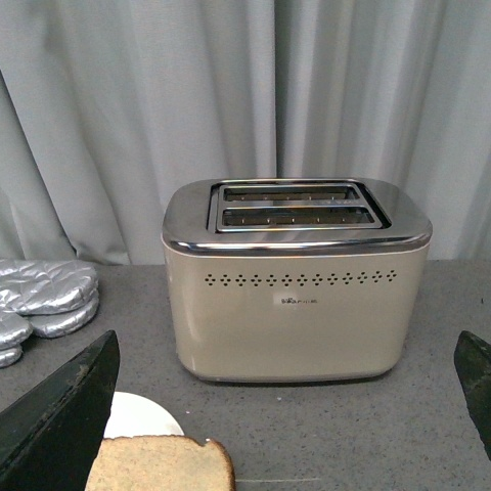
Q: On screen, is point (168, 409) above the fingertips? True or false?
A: False.
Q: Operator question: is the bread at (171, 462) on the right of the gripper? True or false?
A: False.
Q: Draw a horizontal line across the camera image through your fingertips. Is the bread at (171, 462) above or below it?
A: Below.
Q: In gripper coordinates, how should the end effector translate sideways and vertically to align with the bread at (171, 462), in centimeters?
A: Left: 7.1 centimeters / down: 25.3 centimeters.
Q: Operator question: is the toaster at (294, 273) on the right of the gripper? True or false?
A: True.
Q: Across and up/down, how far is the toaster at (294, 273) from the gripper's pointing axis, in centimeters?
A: Right: 3.2 centimeters / down: 12.3 centimeters.
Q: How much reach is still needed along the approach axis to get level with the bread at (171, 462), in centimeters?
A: 12.7 centimeters.
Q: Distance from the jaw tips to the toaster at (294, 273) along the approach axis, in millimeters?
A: 217 millimeters.
